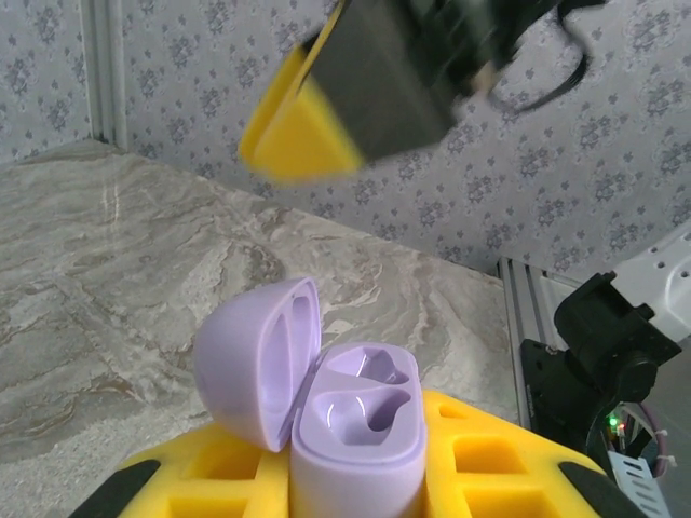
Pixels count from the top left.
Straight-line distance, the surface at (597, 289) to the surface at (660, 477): 20.5 cm.
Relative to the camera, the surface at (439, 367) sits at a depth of 45.4 cm.
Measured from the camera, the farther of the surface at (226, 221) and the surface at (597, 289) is the surface at (226, 221).
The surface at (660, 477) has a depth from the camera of 40.9 cm.
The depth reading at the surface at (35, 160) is 60.3 cm.
